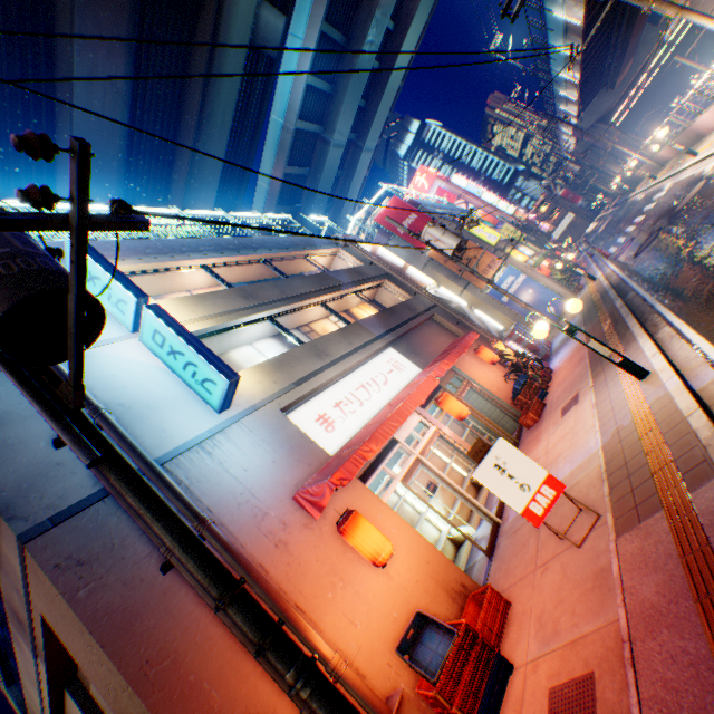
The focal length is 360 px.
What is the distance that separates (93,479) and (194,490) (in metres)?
1.41

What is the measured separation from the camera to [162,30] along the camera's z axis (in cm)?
1903

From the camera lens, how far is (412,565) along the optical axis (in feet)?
20.9

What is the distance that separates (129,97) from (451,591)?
82.6 feet

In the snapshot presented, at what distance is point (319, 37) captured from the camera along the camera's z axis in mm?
25438

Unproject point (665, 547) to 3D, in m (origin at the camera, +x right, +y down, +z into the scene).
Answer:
(3.30, 2.03, 3.82)

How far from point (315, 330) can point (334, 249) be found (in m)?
6.68

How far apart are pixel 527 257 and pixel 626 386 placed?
88.4 feet

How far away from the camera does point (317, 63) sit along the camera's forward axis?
88.6 feet

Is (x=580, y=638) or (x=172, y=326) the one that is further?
(x=172, y=326)

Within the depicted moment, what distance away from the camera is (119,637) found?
4098 mm

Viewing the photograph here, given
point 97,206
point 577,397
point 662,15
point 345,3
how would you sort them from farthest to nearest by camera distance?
point 345,3 > point 662,15 > point 97,206 > point 577,397

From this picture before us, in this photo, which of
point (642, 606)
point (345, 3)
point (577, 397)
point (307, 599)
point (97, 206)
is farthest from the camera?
point (345, 3)

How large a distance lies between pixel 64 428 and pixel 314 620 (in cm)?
417

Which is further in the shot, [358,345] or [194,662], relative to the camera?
[358,345]

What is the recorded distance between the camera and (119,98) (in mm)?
18125

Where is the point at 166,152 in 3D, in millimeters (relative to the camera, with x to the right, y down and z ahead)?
(-12363, -13306, 23203)

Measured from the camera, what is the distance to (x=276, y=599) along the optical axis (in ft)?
15.5

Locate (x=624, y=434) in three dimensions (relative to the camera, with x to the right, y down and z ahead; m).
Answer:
(4.58, 1.33, 6.12)

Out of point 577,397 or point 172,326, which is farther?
point 577,397

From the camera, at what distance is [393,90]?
3331cm

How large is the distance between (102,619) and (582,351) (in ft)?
44.6

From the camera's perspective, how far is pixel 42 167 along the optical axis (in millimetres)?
18719
